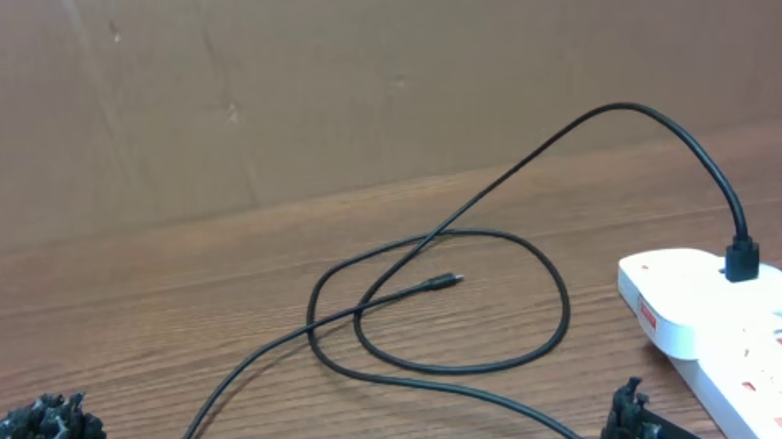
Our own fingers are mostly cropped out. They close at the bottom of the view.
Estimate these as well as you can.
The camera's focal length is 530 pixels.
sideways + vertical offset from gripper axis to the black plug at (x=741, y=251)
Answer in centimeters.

right by 20.0 cm and down by 4.9 cm

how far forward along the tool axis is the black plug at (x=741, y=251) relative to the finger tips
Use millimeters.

169 mm

